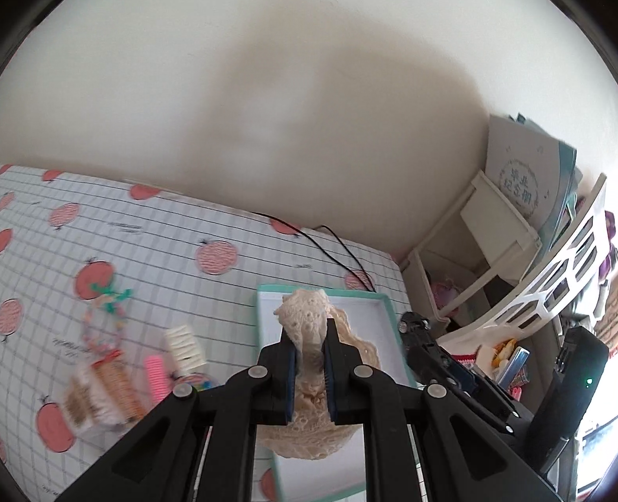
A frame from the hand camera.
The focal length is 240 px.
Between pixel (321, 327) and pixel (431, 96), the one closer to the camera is pixel (321, 327).
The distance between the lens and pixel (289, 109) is 0.374 meters.
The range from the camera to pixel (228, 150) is 0.423 meters.
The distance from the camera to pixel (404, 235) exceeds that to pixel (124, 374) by 0.420 meters.
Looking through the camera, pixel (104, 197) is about 0.325 meters away.
